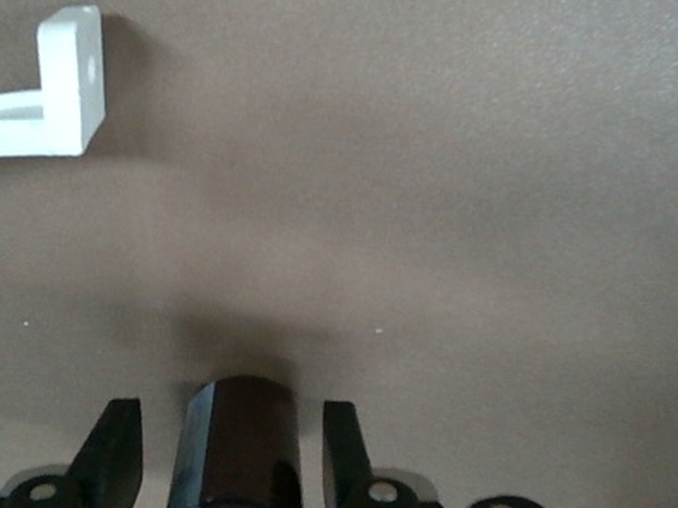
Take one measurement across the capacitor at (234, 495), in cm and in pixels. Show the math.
True span ≈ 2.5 cm
Opposite edges: (170, 495), (299, 495)
Span in the image = 299 - 170 = 129 px
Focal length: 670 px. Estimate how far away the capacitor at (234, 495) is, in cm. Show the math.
Depth = focal length × true span / span in the image = 670 × 2.5 / 129 = 13.0 cm
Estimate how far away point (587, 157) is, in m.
0.15
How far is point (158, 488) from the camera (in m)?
0.17
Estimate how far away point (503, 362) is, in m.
0.16
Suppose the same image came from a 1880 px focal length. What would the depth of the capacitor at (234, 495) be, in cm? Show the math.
Depth = focal length × true span / span in the image = 1880 × 2.5 / 129 = 36.4 cm
